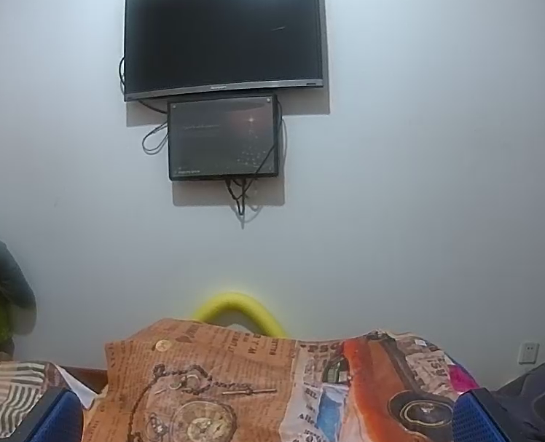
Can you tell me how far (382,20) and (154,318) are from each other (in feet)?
4.730

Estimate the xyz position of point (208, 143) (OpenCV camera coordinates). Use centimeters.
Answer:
(-22.0, -27.4, 155.0)

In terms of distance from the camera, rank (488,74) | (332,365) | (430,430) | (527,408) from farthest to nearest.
1. (488,74)
2. (527,408)
3. (332,365)
4. (430,430)

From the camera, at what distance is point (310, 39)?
1489 mm

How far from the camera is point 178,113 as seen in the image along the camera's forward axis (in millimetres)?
1548

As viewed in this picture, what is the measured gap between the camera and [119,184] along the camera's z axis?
5.474ft

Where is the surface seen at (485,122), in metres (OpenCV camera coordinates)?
(0.790, -0.382, 1.524)

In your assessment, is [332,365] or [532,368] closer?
[332,365]

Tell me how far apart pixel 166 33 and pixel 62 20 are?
1.755 feet

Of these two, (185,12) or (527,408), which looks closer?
(527,408)

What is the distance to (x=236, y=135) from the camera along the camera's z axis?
1539 mm

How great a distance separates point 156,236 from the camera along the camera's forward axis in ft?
5.492

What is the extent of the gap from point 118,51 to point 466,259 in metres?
1.558

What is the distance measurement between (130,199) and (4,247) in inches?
22.60

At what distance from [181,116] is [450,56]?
1.009m

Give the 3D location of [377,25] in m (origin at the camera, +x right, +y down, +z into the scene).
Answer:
(0.384, -0.728, 1.528)

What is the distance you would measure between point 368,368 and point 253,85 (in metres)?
1.024

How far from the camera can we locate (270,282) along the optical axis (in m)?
1.655

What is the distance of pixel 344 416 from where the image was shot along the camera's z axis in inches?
30.24

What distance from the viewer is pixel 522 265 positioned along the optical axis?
1.564 meters

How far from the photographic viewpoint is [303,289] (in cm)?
164.8

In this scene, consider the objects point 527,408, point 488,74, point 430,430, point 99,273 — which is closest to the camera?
point 430,430

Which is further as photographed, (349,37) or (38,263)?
(38,263)
